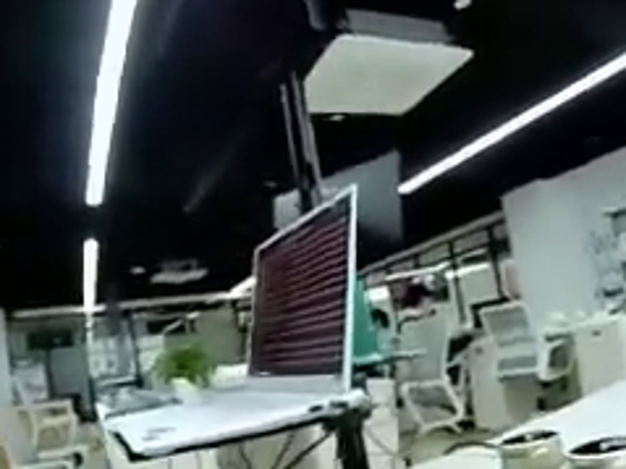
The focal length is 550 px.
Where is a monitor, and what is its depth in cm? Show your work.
Location: (305, 268)
Opposite edges: (299, 379), (304, 217)
Apparent size = √((304 - 299)² + (379 - 217)²) = 162 px
Actual size ≈ 22.7 cm
Depth = focal length × actual size / apparent size = 550 × 22.7 / 162 = 77.1 cm
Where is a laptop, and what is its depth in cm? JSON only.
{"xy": [299, 381], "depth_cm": 70.6}
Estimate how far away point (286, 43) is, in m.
0.59
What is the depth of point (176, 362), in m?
3.15
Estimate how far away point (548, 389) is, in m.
3.77
